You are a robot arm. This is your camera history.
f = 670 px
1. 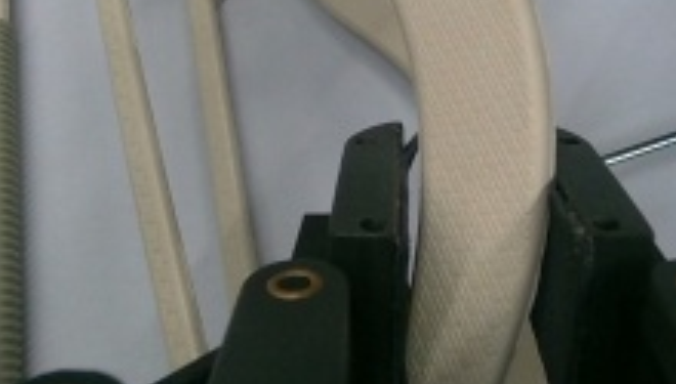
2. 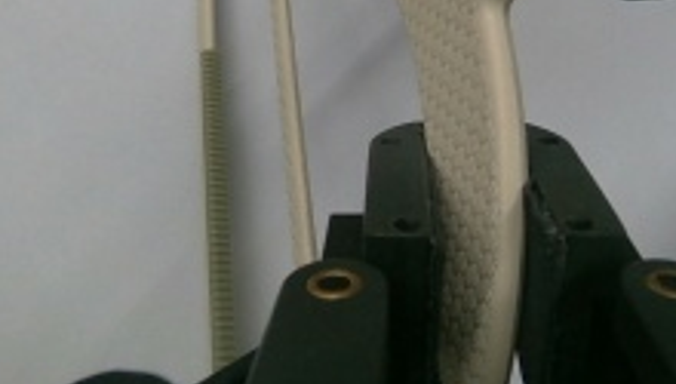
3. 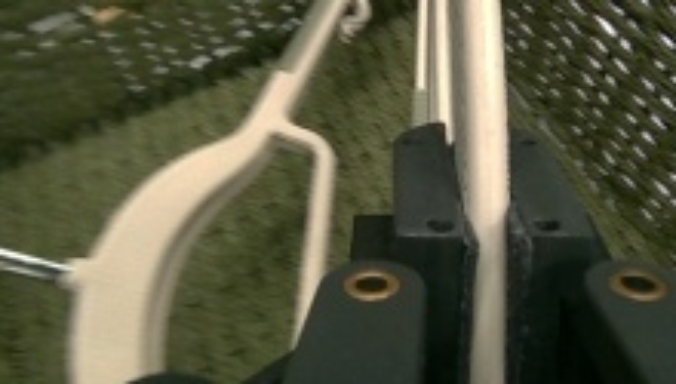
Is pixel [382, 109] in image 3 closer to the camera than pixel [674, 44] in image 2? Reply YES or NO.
NO.
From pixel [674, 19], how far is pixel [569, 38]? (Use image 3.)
64 mm.
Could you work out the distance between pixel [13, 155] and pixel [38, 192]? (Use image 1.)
11 mm.
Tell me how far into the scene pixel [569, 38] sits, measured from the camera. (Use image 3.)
270 mm.
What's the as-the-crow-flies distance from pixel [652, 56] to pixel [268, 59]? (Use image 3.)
189 mm.
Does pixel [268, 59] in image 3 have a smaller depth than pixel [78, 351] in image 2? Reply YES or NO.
NO.
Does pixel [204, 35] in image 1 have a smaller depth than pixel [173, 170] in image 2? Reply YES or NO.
YES.
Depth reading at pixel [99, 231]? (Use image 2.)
207 mm.
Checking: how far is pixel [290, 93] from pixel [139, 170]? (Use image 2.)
52 mm.
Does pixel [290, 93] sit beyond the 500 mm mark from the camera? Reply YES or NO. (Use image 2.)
NO.
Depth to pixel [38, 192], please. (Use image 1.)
153 mm.
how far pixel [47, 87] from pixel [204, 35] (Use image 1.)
40 mm.
